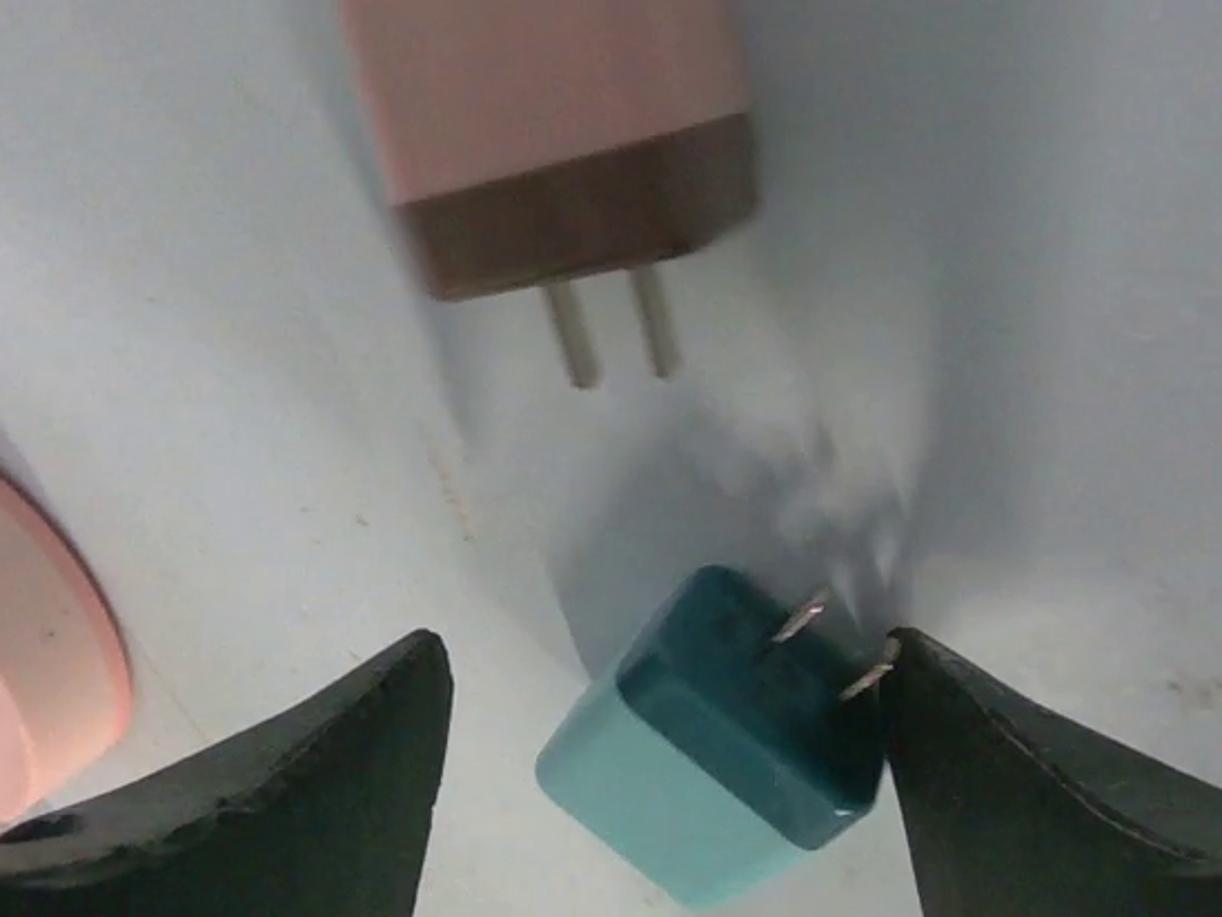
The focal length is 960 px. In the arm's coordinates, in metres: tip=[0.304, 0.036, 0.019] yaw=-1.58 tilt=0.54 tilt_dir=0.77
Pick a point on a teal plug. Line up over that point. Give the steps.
Teal plug: at (708, 742)
Where the gripper would land: (662, 648)
Error right in the picture ≈ 0.013 m
Error up in the picture ≈ -0.003 m
Picture right, in the arm's axes = (cos(yaw), sin(yaw)) = (cos(-1.58), sin(-1.58)) = (-0.009, -1.000)
Picture up, in the arm's axes = (-sin(yaw), cos(yaw)) = (1.000, -0.009)
Move = error right · picture right + error up · picture up = 0.013 · (-0.009, -1.000) + (-0.003) · (1.000, -0.009) = (-0.003, -0.013) m
New position = tip + move = (0.304, 0.036) + (-0.003, -0.013) = (0.301, 0.023) m
Length of the move = √((-0.003)² + (-0.013)²) = 0.013 m
Lined up already (within 0.02 m)? 0.013 < 0.02, so yes
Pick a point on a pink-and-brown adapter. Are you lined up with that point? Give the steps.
Pink-and-brown adapter: at (573, 132)
Where the gripper would land: (662, 648)
Error right in the picture ≈ -0.003 m
Error up in the picture ≈ 0.077 m
Picture right, in the arm's axes = (cos(yaw), sin(yaw)) = (cos(-1.58), sin(-1.58)) = (-0.009, -1.000)
Picture up, in the arm's axes = (-sin(yaw), cos(yaw)) = (1.000, -0.009)
Move = error right · picture right + error up · picture up = -0.003 · (-0.009, -1.000) + 0.077 · (1.000, -0.009) = (0.077, 0.002) m
New position = tip + move = (0.304, 0.036) + (0.077, 0.002) = (0.381, 0.038) m
Length of the move = √(0.077² + 0.002²) = 0.077 m
Lined up (within 0.02 m)? 0.077 ≥ 0.02, so no
